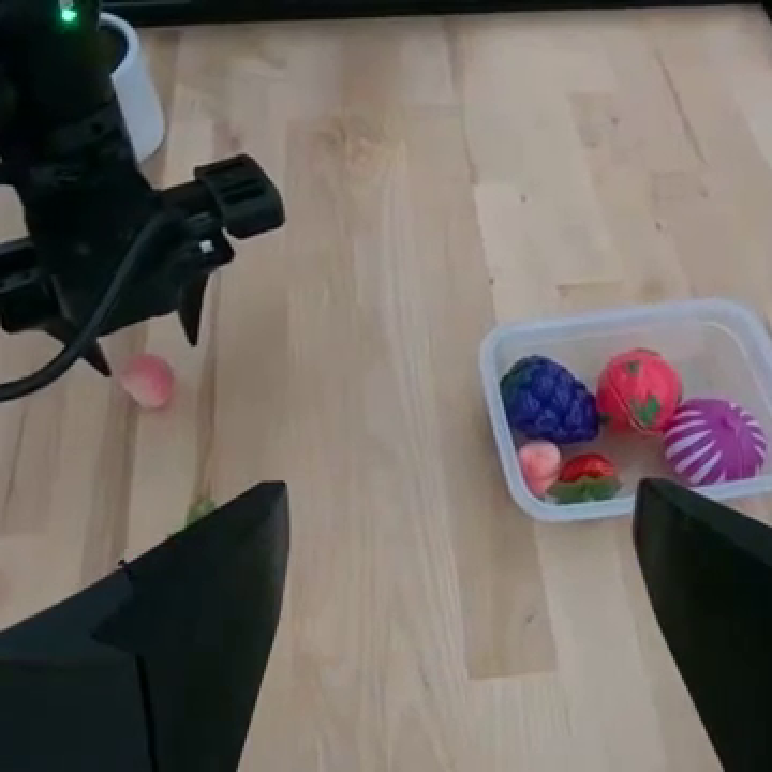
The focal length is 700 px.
Prompt: the purple berry broader than 2 cm
Write 1 for yes and 0 for no.
Response: 1

Prompt: What's the camera's distance to the purple berry, in centimeters? Leave out the unit.
Response: 39.7

